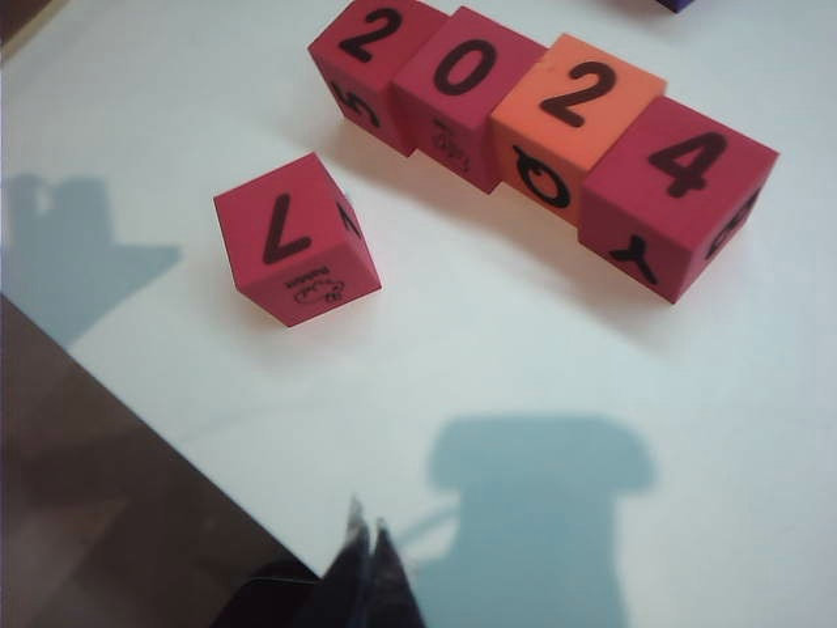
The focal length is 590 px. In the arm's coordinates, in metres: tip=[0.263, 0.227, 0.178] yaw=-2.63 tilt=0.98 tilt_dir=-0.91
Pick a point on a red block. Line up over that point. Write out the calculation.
Red block: at (301, 261)
Where the gripper would land: (489, 565)
Error right in the image ≈ -0.068 m
Error up in the image ≈ 0.113 m
Image right, in the arm's axes = (cos(yaw), sin(yaw)) = (cos(-2.63), sin(-2.63)) = (-0.872, -0.490)
Image up, in the arm's axes = (-sin(yaw), cos(yaw)) = (0.490, -0.872)
Move = error right × image right + error up × image up = -0.068 × (-0.872, -0.490) + 0.113 × (0.490, -0.872) = (0.115, -0.065) m
Goal = tip + move = (0.263, 0.227) + (0.115, -0.065) = (0.378, 0.162) m
Distance to move = √(0.115² + (-0.065)²) = 0.132 m
Lined up to begin with (within 0.02 m)? 0.132 ≥ 0.02, so no
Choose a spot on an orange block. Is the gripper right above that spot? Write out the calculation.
Orange block: at (577, 101)
Where the gripper would land: (489, 565)
Error right in the image ≈ 0.047 m
Error up in the image ≈ 0.173 m
Image right, in the arm's axes = (cos(yaw), sin(yaw)) = (cos(-2.63), sin(-2.63)) = (-0.872, -0.490)
Image up, in the arm's axes = (-sin(yaw), cos(yaw)) = (0.490, -0.872)
Move = error right × image right + error up × image up = 0.047 × (-0.872, -0.490) + 0.173 × (0.490, -0.872) = (0.044, -0.174) m
Goal = tip + move = (0.263, 0.227) + (0.044, -0.174) = (0.307, 0.053) m
Distance to move = √(0.044² + (-0.174)²) = 0.179 m
Lined up (within 0.02 m)? 0.179 ≥ 0.02, so no
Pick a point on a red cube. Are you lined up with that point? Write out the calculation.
Red cube: at (375, 35)
Where the gripper would land: (489, 565)
Error right in the image ≈ -0.041 m
Error up in the image ≈ 0.227 m
Image right, in the arm's axes = (cos(yaw), sin(yaw)) = (cos(-2.63), sin(-2.63)) = (-0.872, -0.490)
Image up, in the arm's axes = (-sin(yaw), cos(yaw)) = (0.490, -0.872)
Move = error right × image right + error up × image up = -0.041 × (-0.872, -0.490) + 0.227 × (0.490, -0.872) = (0.147, -0.178) m
Goal = tip + move = (0.263, 0.227) + (0.147, -0.178) = (0.410, 0.049) m
Distance to move = √(0.147² + (-0.178)²) = 0.231 m
Lined up (within 0.02 m)? 0.231 ≥ 0.02, so no
